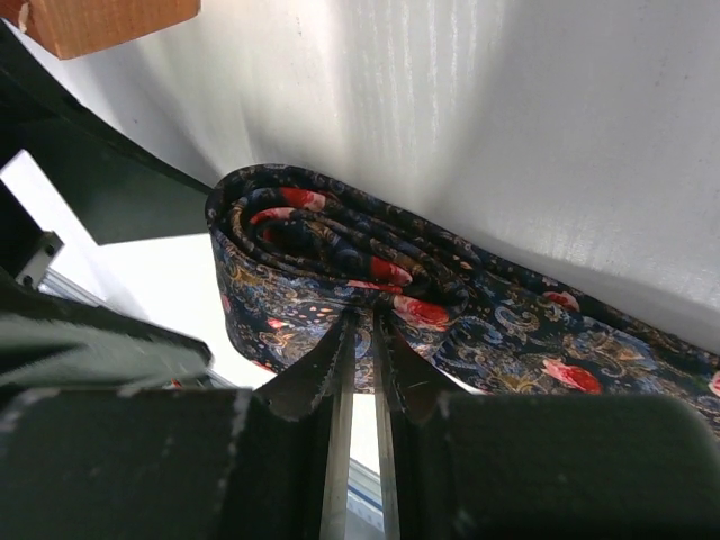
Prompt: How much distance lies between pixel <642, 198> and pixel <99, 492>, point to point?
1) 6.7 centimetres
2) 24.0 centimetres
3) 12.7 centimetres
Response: 3

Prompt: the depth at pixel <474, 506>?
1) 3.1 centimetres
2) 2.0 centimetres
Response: 1

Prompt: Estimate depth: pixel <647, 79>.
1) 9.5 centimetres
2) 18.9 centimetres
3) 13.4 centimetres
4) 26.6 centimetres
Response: 1

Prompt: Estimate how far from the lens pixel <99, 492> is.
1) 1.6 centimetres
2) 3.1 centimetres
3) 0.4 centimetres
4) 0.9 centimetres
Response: 2

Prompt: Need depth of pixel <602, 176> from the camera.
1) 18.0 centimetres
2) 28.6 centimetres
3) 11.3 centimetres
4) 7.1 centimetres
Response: 3

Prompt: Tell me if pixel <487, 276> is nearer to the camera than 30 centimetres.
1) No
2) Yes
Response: 2

